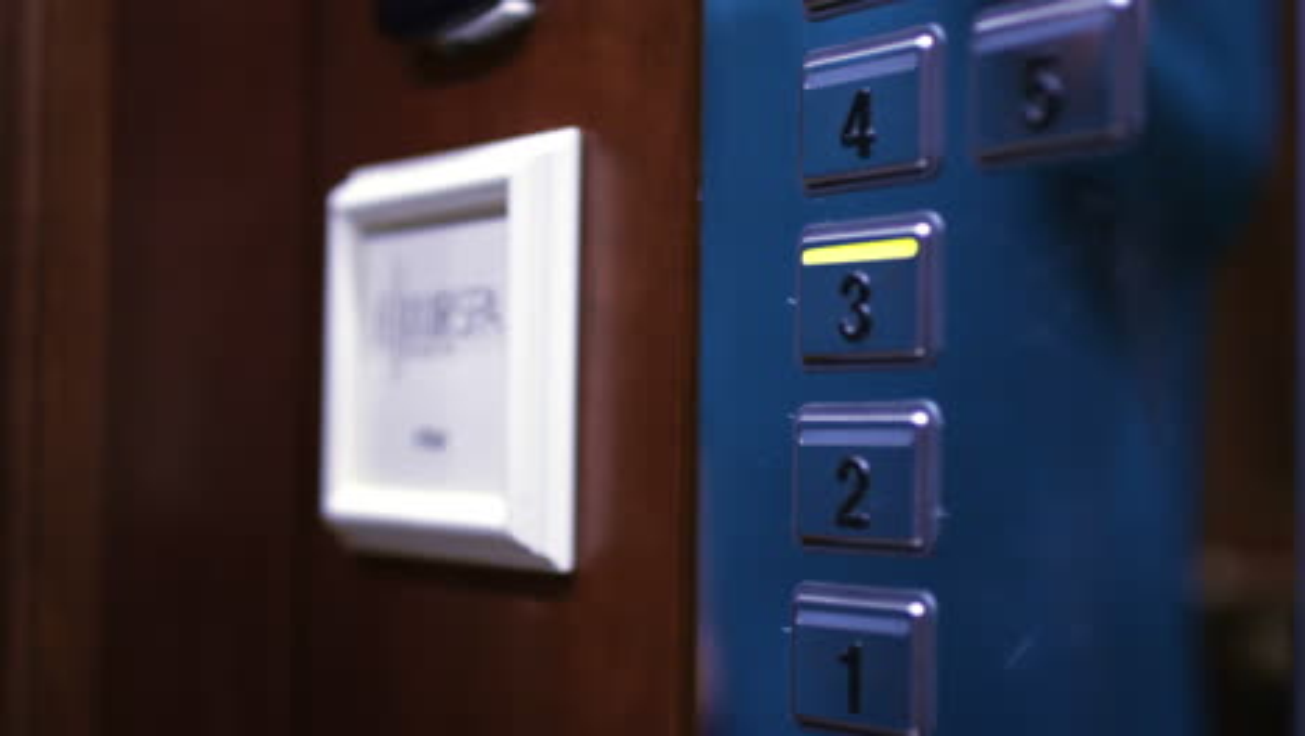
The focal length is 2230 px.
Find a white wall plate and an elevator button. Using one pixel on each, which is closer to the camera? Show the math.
White wall plate: at (455, 358), depth ≈ 48.0 cm
Elevator button: at (874, 110), depth ≈ 38.7 cm
Comparison: 38.7 < 48.0
Closer to the camera: elevator button
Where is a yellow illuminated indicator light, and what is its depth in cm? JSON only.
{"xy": [865, 252], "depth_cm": 38.8}
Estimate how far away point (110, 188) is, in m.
0.525
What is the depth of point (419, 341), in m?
0.493
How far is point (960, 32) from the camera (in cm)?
37.7
